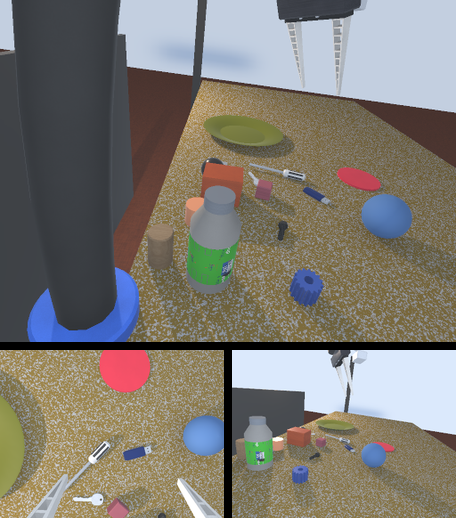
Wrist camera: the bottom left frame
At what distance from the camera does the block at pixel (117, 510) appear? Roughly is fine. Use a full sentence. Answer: The camera is separated from the block at pixel (117, 510) by 27 centimetres.
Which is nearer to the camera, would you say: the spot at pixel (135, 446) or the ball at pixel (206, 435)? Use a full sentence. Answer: In this photo, of the spot at pixel (135, 446) and the ball at pixel (206, 435), the one closer to the camera is the ball at pixel (206, 435).
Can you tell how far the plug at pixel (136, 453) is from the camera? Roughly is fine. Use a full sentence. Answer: Seen from the camera, the plug at pixel (136, 453) lies at a depth of 29 centimetres.
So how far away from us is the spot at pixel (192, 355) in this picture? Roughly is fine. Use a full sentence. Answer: Relative to the camera, the spot at pixel (192, 355) sits at a depth of 32 centimetres.
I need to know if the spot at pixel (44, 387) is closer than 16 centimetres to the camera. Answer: no
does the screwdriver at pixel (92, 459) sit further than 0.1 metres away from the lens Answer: yes
